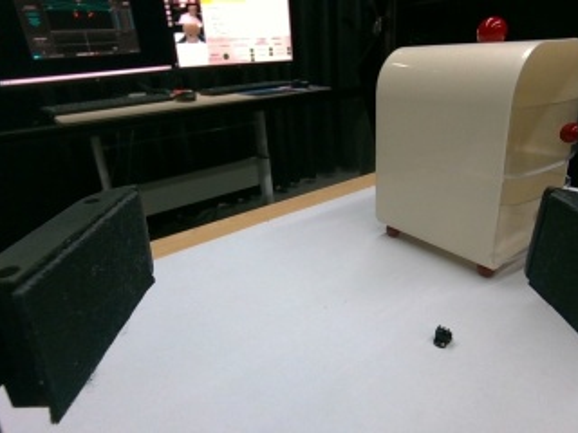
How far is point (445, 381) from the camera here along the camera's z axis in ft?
0.856

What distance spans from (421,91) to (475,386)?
26.2 centimetres

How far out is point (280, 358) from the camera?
300mm

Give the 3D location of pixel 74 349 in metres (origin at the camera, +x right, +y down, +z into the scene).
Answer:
(-0.038, 0.024, 0.071)

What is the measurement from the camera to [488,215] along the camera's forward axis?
342 mm

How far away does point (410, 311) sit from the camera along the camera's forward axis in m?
0.337

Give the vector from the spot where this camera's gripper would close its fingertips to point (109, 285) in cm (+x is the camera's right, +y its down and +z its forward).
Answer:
(-5.2, 1.2, -2.9)

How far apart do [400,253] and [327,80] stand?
2.455 meters

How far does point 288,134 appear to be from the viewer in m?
2.555

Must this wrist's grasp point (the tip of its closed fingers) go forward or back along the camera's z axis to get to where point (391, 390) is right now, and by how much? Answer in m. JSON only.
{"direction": "forward", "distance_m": 0.149}

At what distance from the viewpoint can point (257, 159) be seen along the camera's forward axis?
80.26 inches

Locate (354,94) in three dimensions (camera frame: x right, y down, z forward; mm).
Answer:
(279, -513, 1640)

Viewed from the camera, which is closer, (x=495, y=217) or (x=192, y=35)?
(x=495, y=217)

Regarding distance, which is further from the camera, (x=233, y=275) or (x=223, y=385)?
(x=233, y=275)

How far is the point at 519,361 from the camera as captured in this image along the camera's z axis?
0.884ft

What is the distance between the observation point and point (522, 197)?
0.340m

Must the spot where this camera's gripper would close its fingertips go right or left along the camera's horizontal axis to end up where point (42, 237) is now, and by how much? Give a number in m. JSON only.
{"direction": "left", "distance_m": 0.060}

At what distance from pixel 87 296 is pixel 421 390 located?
0.244 metres

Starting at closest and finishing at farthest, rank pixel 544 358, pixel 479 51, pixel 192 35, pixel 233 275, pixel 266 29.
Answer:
pixel 544 358, pixel 479 51, pixel 233 275, pixel 192 35, pixel 266 29

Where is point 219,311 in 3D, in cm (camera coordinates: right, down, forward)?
(-6.4, 8.7, 36.6)

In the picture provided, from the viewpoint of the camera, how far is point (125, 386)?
28.7cm

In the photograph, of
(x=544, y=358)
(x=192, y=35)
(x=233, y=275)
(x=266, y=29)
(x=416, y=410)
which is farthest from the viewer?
(x=266, y=29)

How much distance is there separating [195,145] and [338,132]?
109.3 centimetres

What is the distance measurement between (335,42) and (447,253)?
8.269 ft

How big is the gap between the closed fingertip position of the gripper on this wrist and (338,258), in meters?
0.331

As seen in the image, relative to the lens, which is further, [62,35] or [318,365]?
[62,35]

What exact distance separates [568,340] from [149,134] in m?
2.023
